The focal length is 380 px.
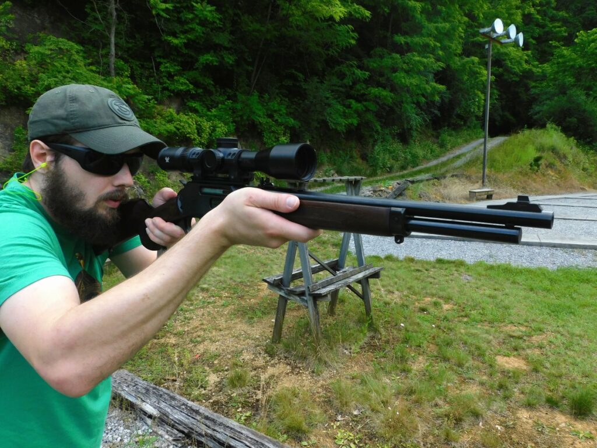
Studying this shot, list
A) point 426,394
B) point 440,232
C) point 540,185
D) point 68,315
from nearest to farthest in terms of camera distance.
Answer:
point 68,315 → point 440,232 → point 426,394 → point 540,185

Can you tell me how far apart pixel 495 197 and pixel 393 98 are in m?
9.22

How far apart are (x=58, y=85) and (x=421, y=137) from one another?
81.0ft

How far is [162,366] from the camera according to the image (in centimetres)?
439

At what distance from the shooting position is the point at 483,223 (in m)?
1.50

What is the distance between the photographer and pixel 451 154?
28016 mm

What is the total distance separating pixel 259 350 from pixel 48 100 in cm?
385

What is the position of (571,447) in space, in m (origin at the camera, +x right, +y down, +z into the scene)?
(2.33, 1.90, 3.28)

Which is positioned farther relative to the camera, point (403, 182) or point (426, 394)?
point (403, 182)

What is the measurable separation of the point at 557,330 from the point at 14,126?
12072 millimetres

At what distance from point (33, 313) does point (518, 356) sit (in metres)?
5.11

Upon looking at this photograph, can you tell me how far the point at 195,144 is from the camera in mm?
13055

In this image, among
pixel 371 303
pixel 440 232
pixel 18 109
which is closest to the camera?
pixel 440 232

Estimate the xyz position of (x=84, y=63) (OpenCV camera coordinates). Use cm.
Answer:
(-587, -440, 1057)

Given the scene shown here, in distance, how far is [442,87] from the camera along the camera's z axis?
21.9 meters

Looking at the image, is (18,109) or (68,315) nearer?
(68,315)

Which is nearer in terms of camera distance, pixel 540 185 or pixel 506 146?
pixel 540 185

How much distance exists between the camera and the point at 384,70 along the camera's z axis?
68.7 feet

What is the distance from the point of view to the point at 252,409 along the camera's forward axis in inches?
146

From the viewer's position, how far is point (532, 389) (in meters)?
3.98

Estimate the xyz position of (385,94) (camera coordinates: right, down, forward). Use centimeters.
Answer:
(461, -690, 2047)

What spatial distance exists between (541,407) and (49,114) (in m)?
4.62

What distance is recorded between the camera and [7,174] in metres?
8.66
